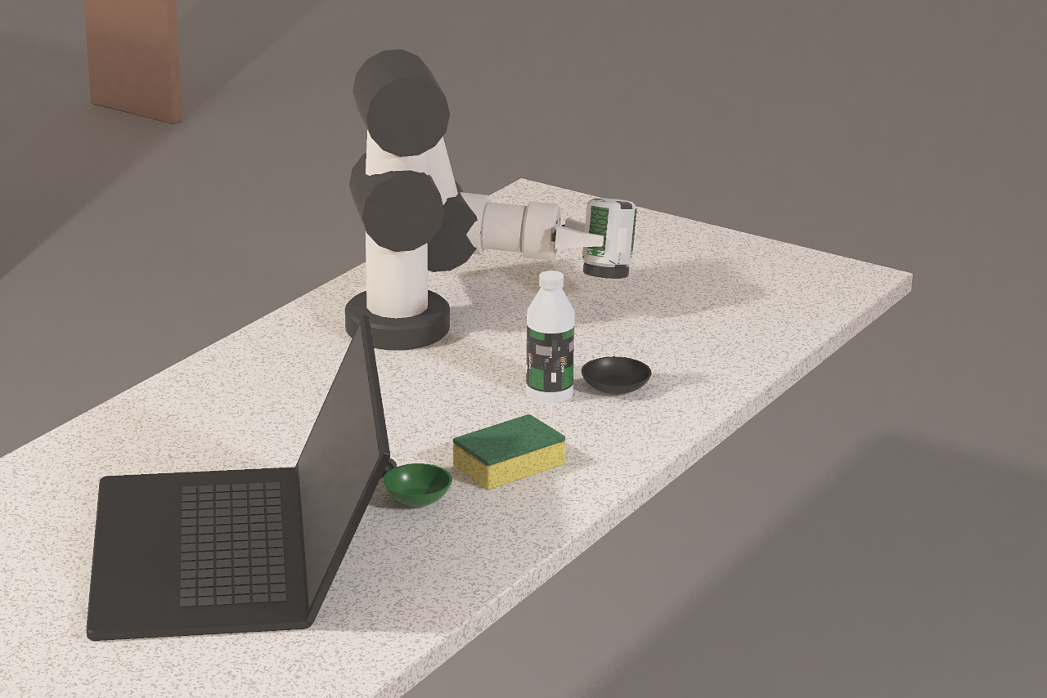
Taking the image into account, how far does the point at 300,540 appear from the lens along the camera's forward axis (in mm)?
2522

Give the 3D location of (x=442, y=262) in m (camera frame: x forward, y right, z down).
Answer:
(3.065, -0.109, -0.116)

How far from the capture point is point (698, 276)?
127.33 inches

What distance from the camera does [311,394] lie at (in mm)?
2879

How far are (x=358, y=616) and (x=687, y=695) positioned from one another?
1209mm

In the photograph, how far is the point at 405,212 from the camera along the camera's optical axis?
2928 mm

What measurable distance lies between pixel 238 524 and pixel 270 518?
3.6 cm

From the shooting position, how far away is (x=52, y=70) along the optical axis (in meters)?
6.207

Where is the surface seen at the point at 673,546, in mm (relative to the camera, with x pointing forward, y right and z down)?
(3918, 257, 338)

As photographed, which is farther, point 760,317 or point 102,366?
point 102,366

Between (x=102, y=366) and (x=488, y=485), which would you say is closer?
(x=488, y=485)

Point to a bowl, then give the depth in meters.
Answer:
(616, 374), 2.931 meters

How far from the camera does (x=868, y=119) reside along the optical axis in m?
5.926

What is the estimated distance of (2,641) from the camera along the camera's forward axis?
2.352 m

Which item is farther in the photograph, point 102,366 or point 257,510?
point 102,366

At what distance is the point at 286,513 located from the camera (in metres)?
2.577

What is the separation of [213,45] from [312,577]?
421.3cm

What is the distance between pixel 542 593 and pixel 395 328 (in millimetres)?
919
